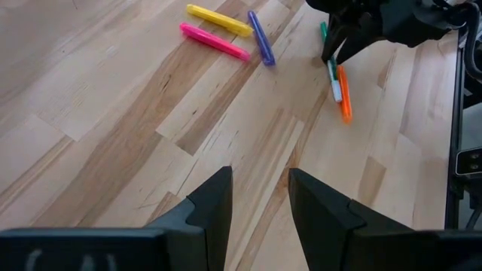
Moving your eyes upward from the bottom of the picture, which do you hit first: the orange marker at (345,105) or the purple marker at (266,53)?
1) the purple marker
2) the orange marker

2)

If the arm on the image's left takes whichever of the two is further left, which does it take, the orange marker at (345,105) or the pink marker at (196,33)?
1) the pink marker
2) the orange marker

1)

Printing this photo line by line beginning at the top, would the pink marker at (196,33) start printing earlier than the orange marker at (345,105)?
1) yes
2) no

1)

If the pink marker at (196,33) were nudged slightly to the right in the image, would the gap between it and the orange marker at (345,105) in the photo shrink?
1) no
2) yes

2)

